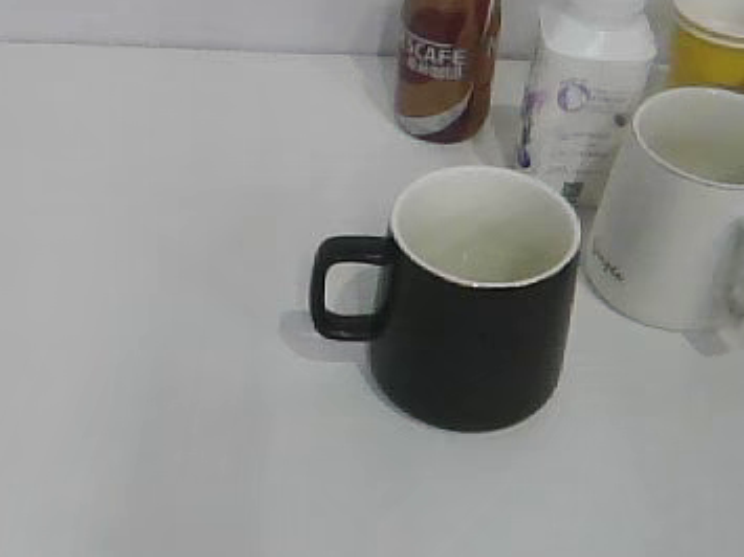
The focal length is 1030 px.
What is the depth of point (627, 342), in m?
0.504
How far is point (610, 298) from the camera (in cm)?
51.7
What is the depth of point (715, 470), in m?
0.452
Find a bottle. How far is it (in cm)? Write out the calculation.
Position in the image: (449, 15)
Opposite edges: (401, 42), (495, 46)
Span in the image = √((495 - 401)² + (46 - 42)²) = 94 px
Actual span ≈ 5.2 cm
Distance from the camera = focal length × actual span / span in the image = 1030 × 5.2 / 94 = 57.0 cm
